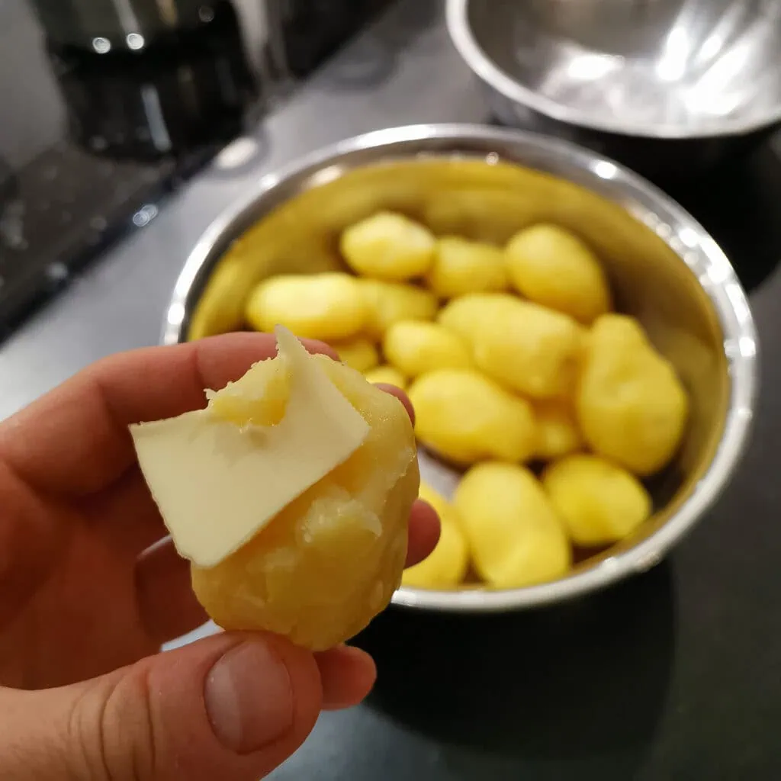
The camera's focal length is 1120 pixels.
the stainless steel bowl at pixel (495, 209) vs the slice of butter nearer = the slice of butter
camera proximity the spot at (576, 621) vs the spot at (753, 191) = the spot at (576, 621)
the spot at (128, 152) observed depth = 19 inches
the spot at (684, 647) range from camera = 14 inches
